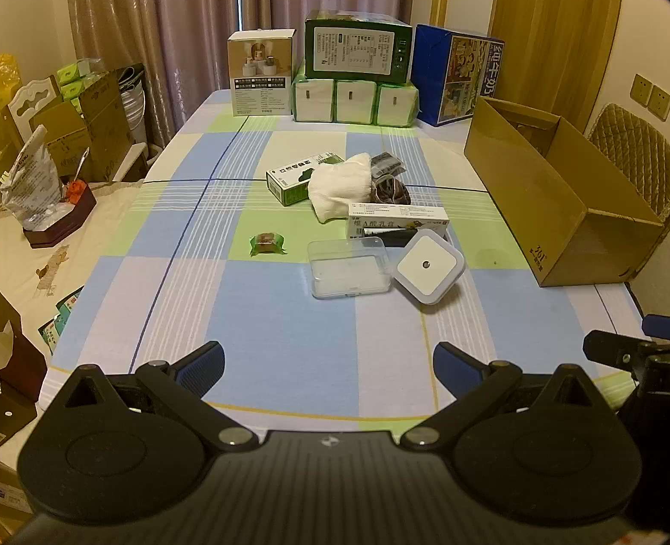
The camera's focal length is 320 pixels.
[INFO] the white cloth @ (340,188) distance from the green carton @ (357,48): 328 millimeters.
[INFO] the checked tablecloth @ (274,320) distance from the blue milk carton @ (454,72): 620 millimeters.
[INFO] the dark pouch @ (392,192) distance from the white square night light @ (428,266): 124 millimeters.
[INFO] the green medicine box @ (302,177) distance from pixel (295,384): 283 millimeters.
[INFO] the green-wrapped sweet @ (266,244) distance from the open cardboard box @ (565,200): 358 millimeters.
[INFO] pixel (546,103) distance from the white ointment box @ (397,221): 867 millimeters.
